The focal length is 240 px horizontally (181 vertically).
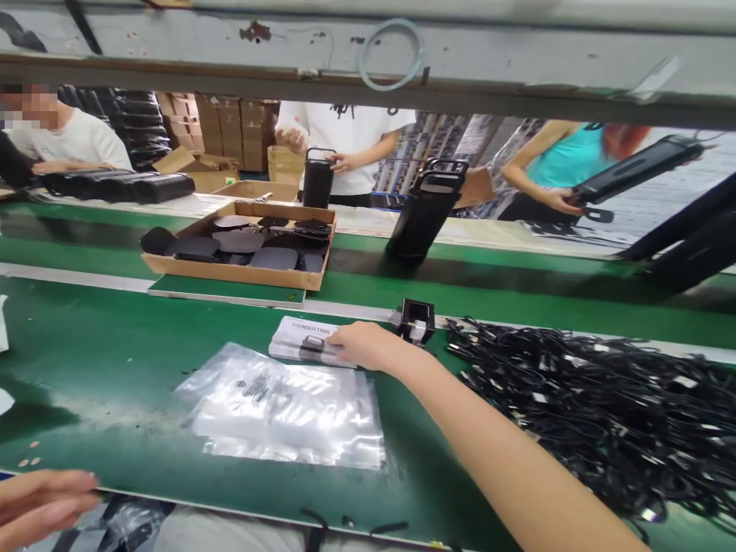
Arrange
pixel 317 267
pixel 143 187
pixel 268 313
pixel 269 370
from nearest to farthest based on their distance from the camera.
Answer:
pixel 269 370
pixel 268 313
pixel 317 267
pixel 143 187

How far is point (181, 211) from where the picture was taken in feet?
2.40

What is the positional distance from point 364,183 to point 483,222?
0.54 meters

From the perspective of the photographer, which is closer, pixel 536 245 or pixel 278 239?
pixel 278 239

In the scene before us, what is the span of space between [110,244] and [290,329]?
48.69 inches

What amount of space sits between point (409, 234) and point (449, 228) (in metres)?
0.43

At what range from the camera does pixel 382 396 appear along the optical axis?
0.33 m

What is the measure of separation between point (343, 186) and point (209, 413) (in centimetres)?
97.5

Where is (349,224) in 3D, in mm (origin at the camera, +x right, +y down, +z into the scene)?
(-71, -237, 830)

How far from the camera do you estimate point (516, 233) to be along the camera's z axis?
1042mm

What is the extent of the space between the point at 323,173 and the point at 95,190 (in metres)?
0.82

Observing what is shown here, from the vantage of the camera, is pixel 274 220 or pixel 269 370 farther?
pixel 274 220

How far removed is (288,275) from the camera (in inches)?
16.06

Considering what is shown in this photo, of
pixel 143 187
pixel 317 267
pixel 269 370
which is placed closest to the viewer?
pixel 269 370

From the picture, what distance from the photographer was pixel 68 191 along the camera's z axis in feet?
2.16

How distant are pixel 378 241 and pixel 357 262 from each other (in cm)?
13.6

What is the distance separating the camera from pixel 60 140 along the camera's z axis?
796mm

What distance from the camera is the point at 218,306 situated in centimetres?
39.2

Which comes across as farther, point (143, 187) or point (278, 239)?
point (143, 187)

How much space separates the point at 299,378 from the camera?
31.4 centimetres

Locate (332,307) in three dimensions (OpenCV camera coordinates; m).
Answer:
(-0.072, 0.081, 0.459)

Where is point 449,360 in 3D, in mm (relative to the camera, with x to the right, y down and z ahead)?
(120, 175, 411)

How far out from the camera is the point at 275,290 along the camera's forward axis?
1.373ft
